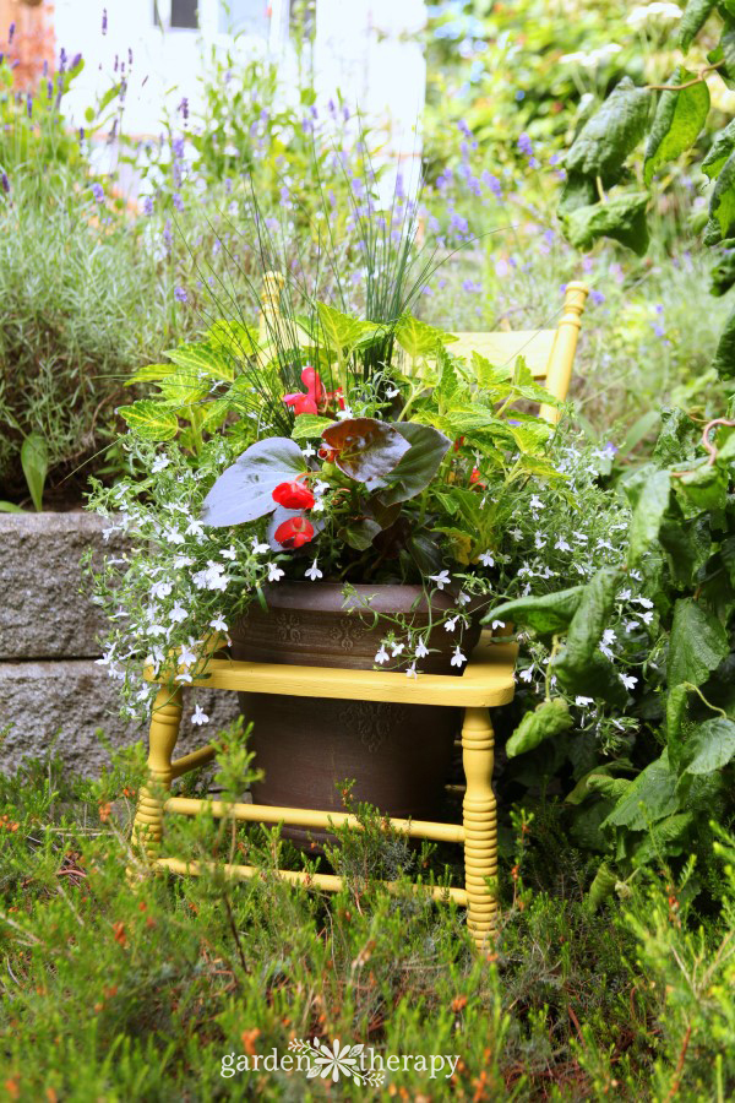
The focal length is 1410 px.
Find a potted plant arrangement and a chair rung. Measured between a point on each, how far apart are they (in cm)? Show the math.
Potted plant arrangement: pixel (321, 522), depth ≈ 163.3 cm
Chair rung: pixel (295, 878), depth ≈ 162.7 cm
Difference across the image ≈ 41.2 cm
Depth difference = 163.3 - 162.7 = 0.6 cm
Straight-line distance = sqrt(difference across the image^2 + depth difference^2) = sqrt(41.2^2 + 0.6^2) = 41.2 cm
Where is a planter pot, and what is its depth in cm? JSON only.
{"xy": [344, 727], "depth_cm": 169.9}
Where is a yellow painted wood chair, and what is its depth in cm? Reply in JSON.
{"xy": [374, 685], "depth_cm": 160.5}
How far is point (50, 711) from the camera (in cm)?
213.6
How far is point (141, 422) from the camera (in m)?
1.770
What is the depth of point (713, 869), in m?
1.564
